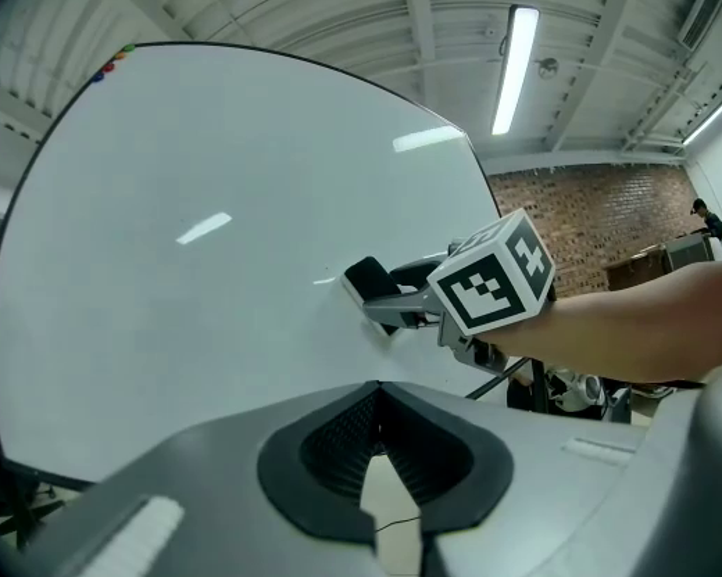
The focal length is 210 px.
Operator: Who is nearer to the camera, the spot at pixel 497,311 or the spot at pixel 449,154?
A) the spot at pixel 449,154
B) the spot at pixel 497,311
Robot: B
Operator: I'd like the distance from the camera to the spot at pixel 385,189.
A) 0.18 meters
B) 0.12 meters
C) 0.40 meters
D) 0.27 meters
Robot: C
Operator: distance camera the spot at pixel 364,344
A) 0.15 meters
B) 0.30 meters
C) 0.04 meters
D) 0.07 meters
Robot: B
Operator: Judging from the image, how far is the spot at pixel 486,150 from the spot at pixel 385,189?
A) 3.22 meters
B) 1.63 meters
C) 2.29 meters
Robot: A
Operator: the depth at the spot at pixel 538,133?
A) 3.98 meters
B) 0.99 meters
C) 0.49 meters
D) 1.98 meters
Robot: D
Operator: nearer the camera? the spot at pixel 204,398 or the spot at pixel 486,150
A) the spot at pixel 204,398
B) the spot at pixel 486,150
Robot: A
